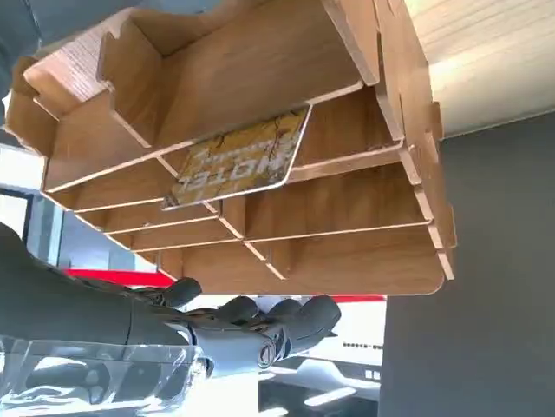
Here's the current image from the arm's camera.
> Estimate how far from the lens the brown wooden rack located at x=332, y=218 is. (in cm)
19.5cm.
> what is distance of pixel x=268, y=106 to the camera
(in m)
0.137m.
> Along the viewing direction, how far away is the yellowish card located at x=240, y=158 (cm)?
13.0cm.
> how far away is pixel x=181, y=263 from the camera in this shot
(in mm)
304mm.
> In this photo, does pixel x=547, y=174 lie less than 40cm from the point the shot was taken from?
Yep.
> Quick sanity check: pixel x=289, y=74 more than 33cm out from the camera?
Nope.
